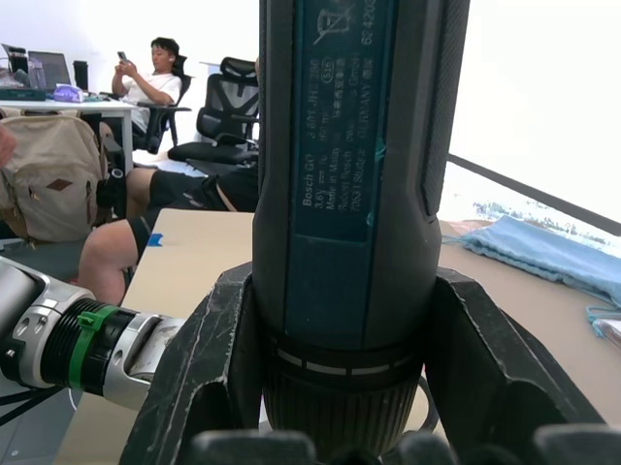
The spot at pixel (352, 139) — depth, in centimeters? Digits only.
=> 6.0
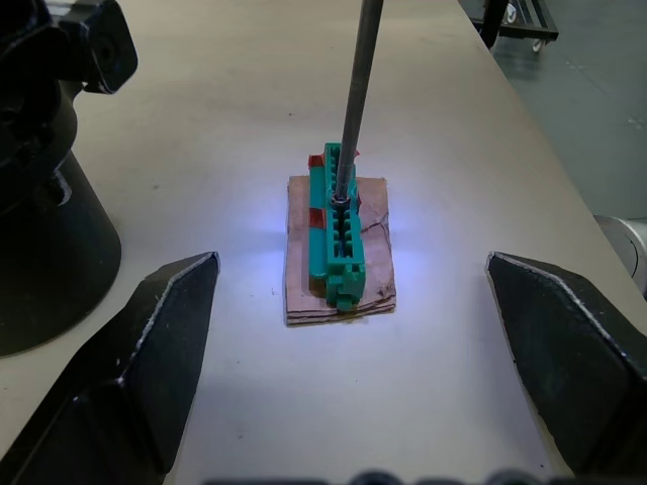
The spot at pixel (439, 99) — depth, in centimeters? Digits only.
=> 16.0
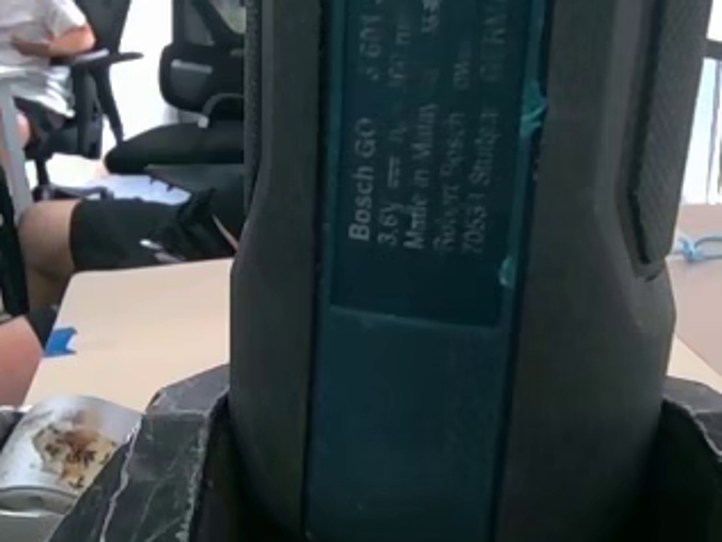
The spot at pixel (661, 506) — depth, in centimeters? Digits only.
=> 7.5
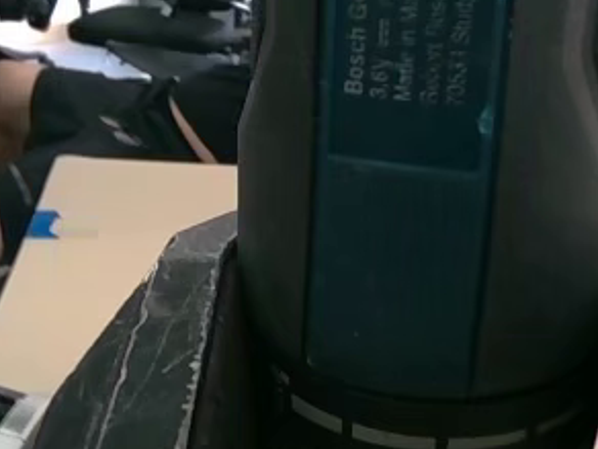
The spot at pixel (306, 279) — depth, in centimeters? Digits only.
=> 7.2
